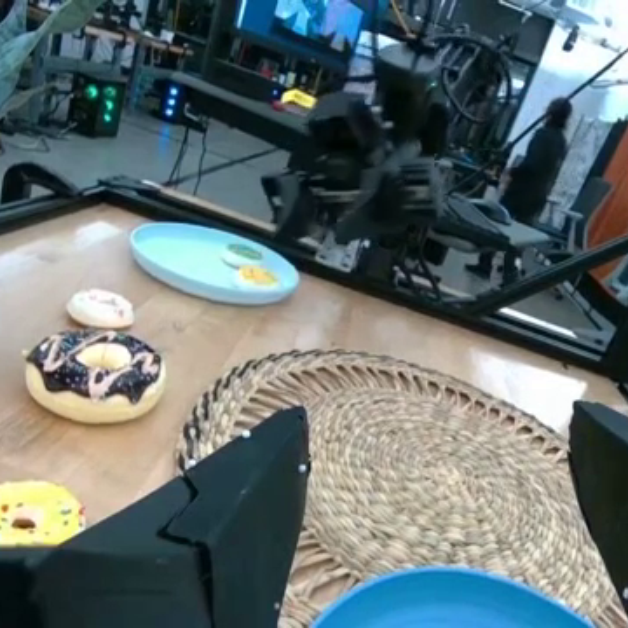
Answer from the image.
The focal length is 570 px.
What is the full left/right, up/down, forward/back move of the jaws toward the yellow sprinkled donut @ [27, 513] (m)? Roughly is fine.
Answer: 0.17 left, then 0.11 down, then 0.11 forward
